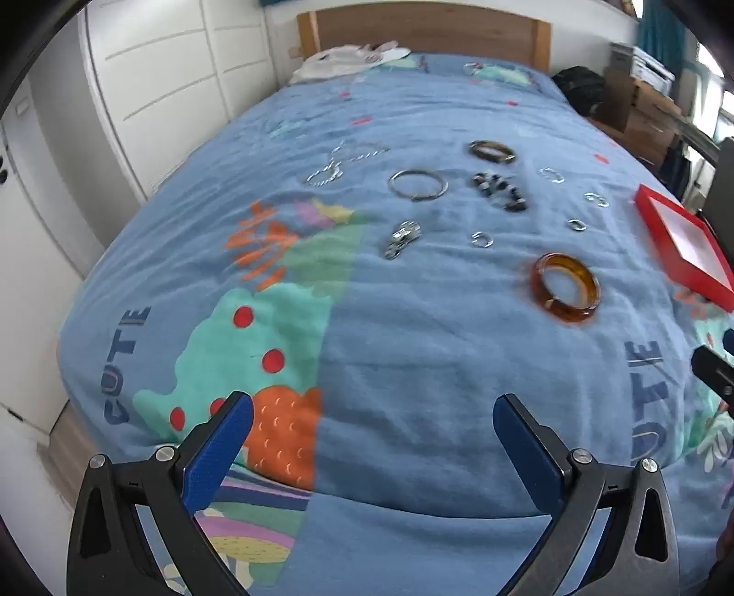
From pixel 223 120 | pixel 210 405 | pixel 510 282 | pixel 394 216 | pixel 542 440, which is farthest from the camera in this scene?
pixel 223 120

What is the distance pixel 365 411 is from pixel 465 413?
69 mm

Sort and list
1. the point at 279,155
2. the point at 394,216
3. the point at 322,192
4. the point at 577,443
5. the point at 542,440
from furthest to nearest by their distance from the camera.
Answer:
1. the point at 279,155
2. the point at 322,192
3. the point at 394,216
4. the point at 577,443
5. the point at 542,440

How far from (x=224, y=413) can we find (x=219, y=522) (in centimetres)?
14.2

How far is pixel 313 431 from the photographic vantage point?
0.19 m

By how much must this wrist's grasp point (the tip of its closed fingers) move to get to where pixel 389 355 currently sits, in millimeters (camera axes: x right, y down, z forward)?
(12, -4, 74)

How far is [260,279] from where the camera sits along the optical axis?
0.26 m

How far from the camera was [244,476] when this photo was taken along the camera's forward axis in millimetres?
172

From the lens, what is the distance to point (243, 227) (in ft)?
1.02

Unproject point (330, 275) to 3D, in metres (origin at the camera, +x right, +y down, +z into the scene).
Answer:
(-0.038, -0.034, 0.253)

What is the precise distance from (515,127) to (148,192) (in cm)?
121.4

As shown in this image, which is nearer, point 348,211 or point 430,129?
point 348,211

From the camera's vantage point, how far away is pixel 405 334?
212 millimetres

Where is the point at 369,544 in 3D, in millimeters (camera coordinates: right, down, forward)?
(-2, 149, 136)

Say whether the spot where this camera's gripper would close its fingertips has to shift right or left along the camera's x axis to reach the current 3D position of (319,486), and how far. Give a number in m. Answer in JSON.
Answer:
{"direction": "left", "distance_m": 0.037}

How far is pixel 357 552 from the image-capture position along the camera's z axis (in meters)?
0.13

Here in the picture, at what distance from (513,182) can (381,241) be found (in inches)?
8.35

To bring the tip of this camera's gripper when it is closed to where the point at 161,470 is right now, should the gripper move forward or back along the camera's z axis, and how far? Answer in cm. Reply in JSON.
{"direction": "back", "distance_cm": 7.9}

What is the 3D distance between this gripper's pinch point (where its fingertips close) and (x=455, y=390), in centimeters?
8.1

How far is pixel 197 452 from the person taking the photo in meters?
0.06

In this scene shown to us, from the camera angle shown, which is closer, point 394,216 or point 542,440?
point 542,440

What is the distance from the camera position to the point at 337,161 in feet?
1.24

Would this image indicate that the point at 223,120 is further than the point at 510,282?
Yes

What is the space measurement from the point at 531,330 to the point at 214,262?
0.33 meters

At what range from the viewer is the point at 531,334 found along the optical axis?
0.655 ft

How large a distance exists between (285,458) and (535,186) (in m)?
0.42

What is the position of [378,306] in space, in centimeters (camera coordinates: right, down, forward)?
(0.5, -0.4, 22.8)
